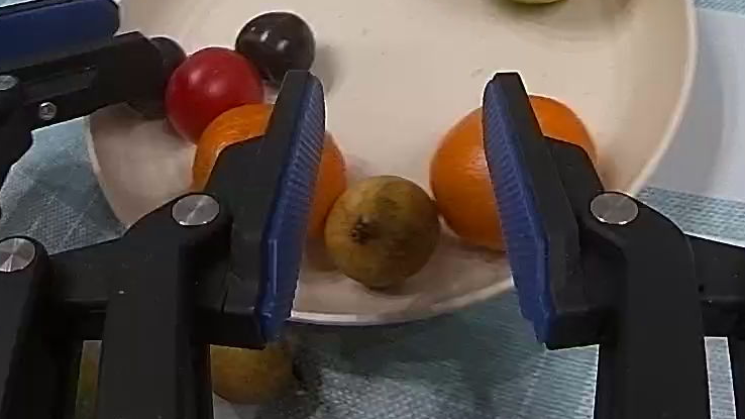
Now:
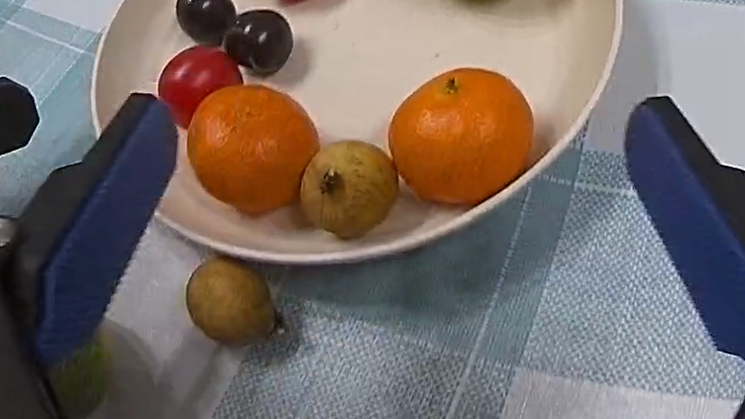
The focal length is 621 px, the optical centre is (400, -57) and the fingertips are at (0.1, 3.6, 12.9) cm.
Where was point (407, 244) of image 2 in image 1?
[452, 305]
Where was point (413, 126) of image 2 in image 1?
[460, 163]
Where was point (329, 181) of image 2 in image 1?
[362, 229]
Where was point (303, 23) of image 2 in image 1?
[327, 28]
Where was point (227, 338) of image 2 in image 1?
[236, 398]
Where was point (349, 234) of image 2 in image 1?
[381, 285]
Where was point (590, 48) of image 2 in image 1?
[656, 68]
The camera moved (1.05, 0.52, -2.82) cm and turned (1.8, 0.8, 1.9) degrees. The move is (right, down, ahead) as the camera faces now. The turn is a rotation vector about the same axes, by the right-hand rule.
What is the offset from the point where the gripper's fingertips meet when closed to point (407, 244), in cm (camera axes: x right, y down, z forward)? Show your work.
Match in image 1: (452, 305)
Lens distortion: too large to triangulate
Depth ~ 13.8 cm
Right of the camera ~ 0.2 cm
Down from the camera ~ 7.3 cm
Offset = (right, down, depth) - fingertips = (0.2, 7.3, 13.8) - (0.1, 3.6, 12.9) = (0.1, 3.7, 0.9) cm
Between the fingers? no
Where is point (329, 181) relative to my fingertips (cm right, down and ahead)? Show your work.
Match in image 1: (362, 229)
Lens distortion: too large to triangulate
Depth ~ 15.3 cm
Right of the camera ~ -1.9 cm
Down from the camera ~ 6.2 cm
Offset = (right, down, depth) - fingertips = (-1.9, 6.2, 15.3) - (0.1, 3.6, 12.9) = (-2.0, 2.6, 2.4) cm
Between the fingers? no
